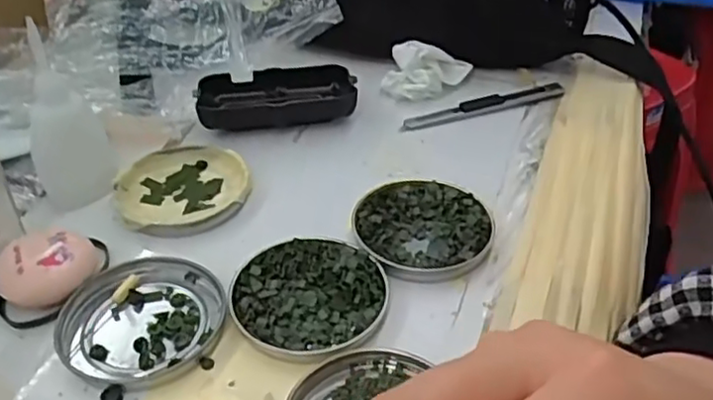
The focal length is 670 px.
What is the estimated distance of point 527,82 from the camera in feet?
1.75

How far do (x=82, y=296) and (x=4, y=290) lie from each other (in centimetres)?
3.8

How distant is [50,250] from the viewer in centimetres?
34.5

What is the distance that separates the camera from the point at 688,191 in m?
1.36

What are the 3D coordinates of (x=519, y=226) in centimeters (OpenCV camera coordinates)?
(9.5, 1.5, 39.2)

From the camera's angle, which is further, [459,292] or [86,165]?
[86,165]

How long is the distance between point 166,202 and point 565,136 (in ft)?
0.87

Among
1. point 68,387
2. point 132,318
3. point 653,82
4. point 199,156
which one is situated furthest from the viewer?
point 653,82

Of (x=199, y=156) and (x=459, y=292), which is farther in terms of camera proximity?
(x=199, y=156)

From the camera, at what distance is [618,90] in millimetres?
522

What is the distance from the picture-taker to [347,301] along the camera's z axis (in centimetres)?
34.0

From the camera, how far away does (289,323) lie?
33.3 cm

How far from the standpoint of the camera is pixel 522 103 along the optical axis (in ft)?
1.63

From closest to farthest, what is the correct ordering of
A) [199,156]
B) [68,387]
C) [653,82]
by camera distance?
[68,387]
[199,156]
[653,82]

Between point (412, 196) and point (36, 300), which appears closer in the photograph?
point (36, 300)

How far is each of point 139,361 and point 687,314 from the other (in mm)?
236

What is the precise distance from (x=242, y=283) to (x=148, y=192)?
110 mm

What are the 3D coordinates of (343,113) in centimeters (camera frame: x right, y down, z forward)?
(-0.9, -6.1, 47.4)

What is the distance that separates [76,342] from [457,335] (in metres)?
0.19

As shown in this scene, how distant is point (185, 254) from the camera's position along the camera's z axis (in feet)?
1.26

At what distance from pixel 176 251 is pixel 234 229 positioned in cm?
3.5

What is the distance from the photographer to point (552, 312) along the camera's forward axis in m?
0.33

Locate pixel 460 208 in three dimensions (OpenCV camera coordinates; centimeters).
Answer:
(6.1, 0.5, 39.2)
